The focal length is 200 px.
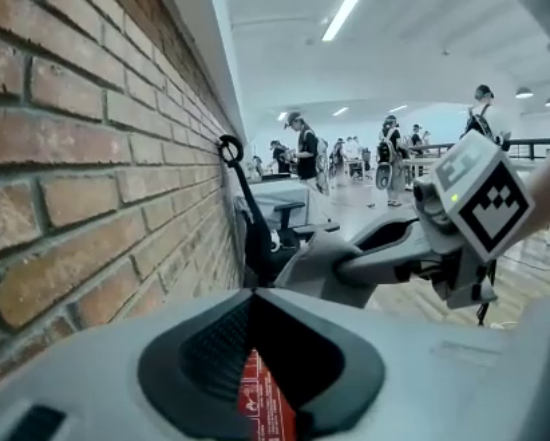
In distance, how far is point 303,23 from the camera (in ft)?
7.08

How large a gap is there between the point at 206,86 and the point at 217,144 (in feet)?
1.08

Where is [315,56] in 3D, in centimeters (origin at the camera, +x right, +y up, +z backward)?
(82.5, 294.1, -299.7)

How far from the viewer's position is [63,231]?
0.13m

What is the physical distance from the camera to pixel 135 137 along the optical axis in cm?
26.7

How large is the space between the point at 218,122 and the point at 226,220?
674mm

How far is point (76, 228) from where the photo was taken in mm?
149

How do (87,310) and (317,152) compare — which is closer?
(87,310)

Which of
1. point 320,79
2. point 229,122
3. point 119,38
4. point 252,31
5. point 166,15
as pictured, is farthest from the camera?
point 320,79

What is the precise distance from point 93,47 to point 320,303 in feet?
1.20

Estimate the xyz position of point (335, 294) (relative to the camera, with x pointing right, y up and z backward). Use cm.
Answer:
(6.8, -8.3, -22.3)

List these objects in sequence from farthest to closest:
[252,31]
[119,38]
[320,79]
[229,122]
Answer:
[320,79], [252,31], [229,122], [119,38]

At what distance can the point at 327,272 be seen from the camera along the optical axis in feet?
0.74

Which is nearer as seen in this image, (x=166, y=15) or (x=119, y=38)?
(x=119, y=38)

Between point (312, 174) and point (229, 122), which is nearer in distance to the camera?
point (229, 122)

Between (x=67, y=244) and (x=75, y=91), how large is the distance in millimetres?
170

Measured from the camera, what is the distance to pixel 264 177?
8.949 feet

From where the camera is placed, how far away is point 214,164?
0.94 m

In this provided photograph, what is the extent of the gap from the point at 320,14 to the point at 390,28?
161.3cm

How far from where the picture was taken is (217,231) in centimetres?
83.7

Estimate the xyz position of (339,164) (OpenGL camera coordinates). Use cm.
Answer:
(174.4, 147.3, -522.2)

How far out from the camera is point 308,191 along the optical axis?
5.385 feet

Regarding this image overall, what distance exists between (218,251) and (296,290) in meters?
0.64
